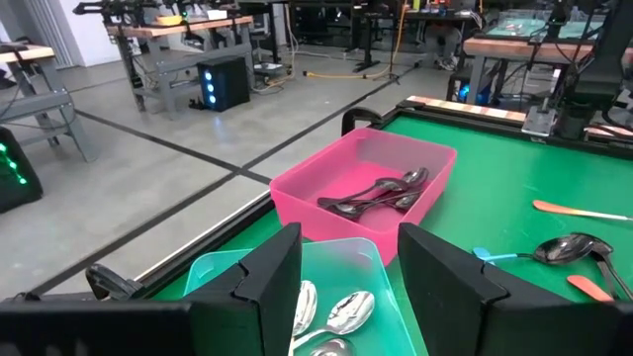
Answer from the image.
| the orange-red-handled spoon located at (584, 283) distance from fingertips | 38.3cm |
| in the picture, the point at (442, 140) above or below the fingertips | above |
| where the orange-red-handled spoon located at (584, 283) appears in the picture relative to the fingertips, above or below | below |
